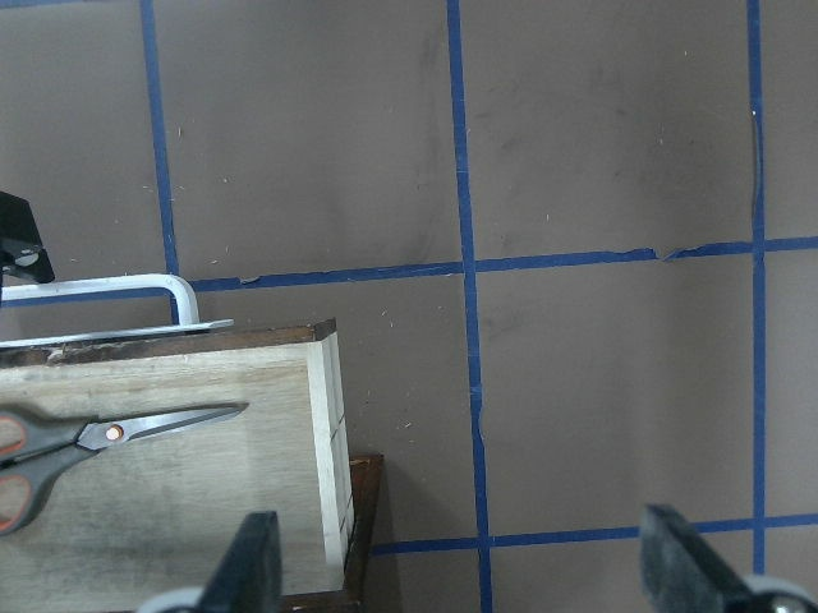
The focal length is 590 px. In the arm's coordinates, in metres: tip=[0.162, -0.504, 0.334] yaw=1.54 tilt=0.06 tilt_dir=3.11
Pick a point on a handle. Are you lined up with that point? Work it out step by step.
Handle: pixel (27, 482)
Where the gripper would land: (430, 362)
Error right in the image ≈ -0.255 m
Error up in the image ≈ -0.054 m
Image right, in the arm's axes = (cos(yaw), sin(yaw)) = (cos(1.54), sin(1.54)) = (0.031, 1.000)
Image up, in the arm's axes = (-sin(yaw), cos(yaw)) = (-1.000, 0.031)
Move = error right × image right + error up × image up = -0.255 × (0.031, 1.000) + (-0.054) × (-1.000, 0.031) = (0.046, -0.257) m
Goal = tip + move = (0.162, -0.504) + (0.046, -0.257) = (0.208, -0.761) m
Length of the move = √(0.046² + (-0.257)²) = 0.261 m
Lined up (within 0.02 m)? 0.261 ≥ 0.02, so no
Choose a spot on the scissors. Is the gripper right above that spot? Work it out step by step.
Scissors: pixel (44, 447)
Where the gripper would land: (430, 362)
Error right in the image ≈ -0.243 m
Error up in the image ≈ -0.032 m
Image right, in the arm's axes = (cos(yaw), sin(yaw)) = (cos(1.54), sin(1.54)) = (0.031, 1.000)
Image up, in the arm's axes = (-sin(yaw), cos(yaw)) = (-1.000, 0.031)
Move = error right × image right + error up × image up = -0.243 × (0.031, 1.000) + (-0.032) × (-1.000, 0.031) = (0.024, -0.244) m
Goal = tip + move = (0.162, -0.504) + (0.024, -0.244) = (0.186, -0.748) m
Length of the move = √(0.024² + (-0.244)²) = 0.245 m
Lined up (within 0.02 m)? 0.245 ≥ 0.02, so no
